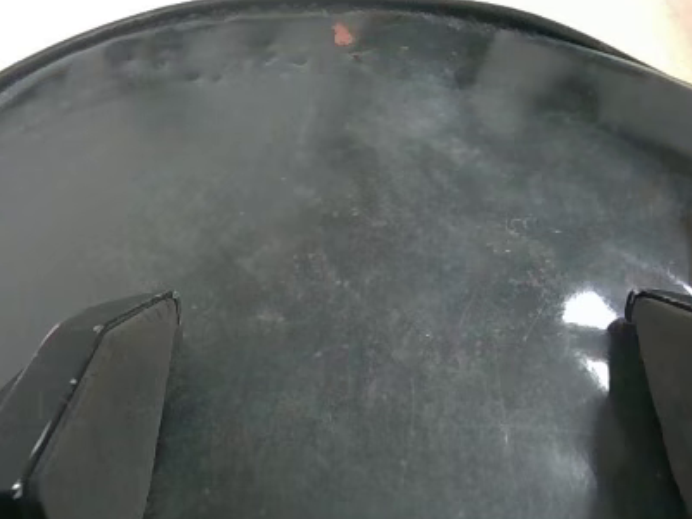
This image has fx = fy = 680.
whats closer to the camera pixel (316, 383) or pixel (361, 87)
pixel (316, 383)
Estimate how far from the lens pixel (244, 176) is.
129 mm
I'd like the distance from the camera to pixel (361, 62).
145 mm
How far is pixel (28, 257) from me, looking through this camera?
120 mm
